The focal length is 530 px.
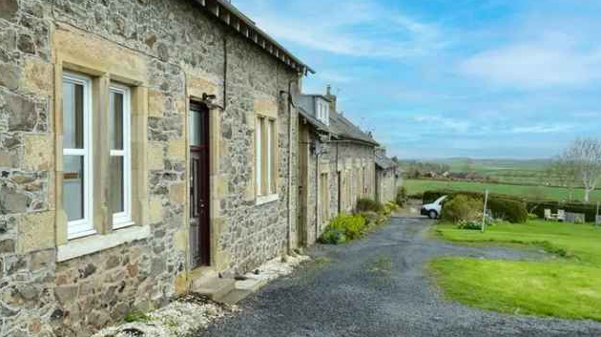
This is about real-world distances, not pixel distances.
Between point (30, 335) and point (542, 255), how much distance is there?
637 inches

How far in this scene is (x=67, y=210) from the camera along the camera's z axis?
18.4ft

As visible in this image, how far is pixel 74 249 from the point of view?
533cm

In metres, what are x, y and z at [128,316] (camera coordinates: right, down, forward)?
(-2.09, 1.79, 6.39)

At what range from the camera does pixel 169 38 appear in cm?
734

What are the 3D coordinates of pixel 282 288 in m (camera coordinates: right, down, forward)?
(-0.32, 2.16, 9.53)

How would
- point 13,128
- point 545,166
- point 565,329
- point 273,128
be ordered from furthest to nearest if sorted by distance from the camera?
point 545,166 → point 273,128 → point 565,329 → point 13,128

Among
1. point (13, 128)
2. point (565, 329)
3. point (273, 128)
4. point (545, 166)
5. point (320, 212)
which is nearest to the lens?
point (13, 128)

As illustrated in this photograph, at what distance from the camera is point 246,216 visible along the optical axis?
35.1ft

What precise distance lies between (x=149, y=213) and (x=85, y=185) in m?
1.19

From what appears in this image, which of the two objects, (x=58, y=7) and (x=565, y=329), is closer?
(x=58, y=7)

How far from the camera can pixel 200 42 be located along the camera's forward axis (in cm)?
836

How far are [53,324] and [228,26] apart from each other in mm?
5888

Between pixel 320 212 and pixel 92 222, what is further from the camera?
pixel 320 212

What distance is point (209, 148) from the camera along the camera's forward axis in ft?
29.7

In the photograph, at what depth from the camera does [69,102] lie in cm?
561

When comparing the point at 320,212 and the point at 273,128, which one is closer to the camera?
the point at 273,128

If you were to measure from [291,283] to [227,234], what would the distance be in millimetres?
1588

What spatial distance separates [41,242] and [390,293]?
21.0ft

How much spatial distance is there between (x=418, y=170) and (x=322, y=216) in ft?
203

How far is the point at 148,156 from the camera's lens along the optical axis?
679cm

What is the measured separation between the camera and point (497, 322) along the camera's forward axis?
26.0 ft

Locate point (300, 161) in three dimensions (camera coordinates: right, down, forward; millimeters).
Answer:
(12, -202, 16130)
